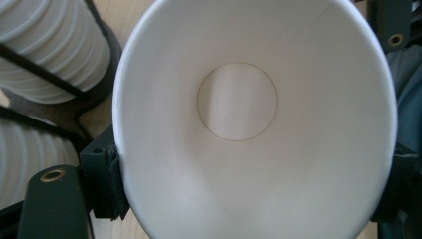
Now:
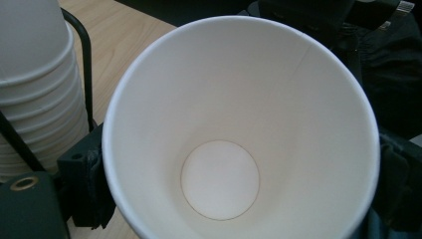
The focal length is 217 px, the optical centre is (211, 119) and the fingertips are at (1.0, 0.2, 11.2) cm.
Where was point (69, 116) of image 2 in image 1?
[69, 20]
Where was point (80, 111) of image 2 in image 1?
[80, 12]
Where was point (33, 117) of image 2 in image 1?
[25, 31]
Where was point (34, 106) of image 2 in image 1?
[18, 17]
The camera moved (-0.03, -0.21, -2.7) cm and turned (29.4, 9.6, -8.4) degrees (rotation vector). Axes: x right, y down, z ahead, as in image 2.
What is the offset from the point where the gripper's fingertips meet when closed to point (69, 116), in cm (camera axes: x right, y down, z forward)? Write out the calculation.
In image 1: (69, 20)
Lens distortion: small
With the camera's turn undone = (69, 20) rotated by (-29.4, -9.6, 8.4) degrees = (41, 111)
Shift in x = 41 − 69 = -28 px
Pixels from centre = 41 − 211 = -170 px
Depth = (focal length × move right − pixels from centre × move ahead) ÷ shift = (217 × (-0.03) − (-170) × (-2.7)) ÷ (-28) = (-6.51 − 459) ÷ (-28) = -465.51 ÷ (-28) = 16.6 cm
Right of the camera ≈ -11.0 cm
Down from the camera ≈ -0.3 cm
From the fingertips = (right, down, depth) − fingertips = (-11.0, -0.3, 16.6) − (1.0, 0.2, 11.2) = (-12.0, -0.5, 5.4) cm
Between the fingers? no
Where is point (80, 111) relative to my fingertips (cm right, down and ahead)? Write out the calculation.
In image 1: (80, 12)
Lens distortion: small
With the camera's turn undone = (80, 12) rotated by (-29.4, -9.6, 8.4) degrees = (56, 107)
Shift in x = 56 − 80 = -24 px
Pixels from centre = 56 − 211 = -155 px
Depth = (focal length × move right − pixels from centre × move ahead) ÷ shift = (217 × (-0.03) − (-155) × (-2.7)) ÷ (-24) = (-6.51 − 418.5) ÷ (-24) = -425.01 ÷ (-24) = 17.7 cm
Right of the camera = (x − centre x) × depth ÷ focal length = (80 − 211) × 17.7 ÷ 217 = -10.7 cm
Down from the camera = (y − centre y) × depth ÷ focal length = (111 − 119) × 17.7 ÷ 217 = -0.7 cm
From the fingertips = (right, down, depth) − fingertips = (-10.7, -0.7, 17.7) − (1.0, 0.2, 11.2) = (-11.7, -0.9, 6.5) cm
Between the fingers? no
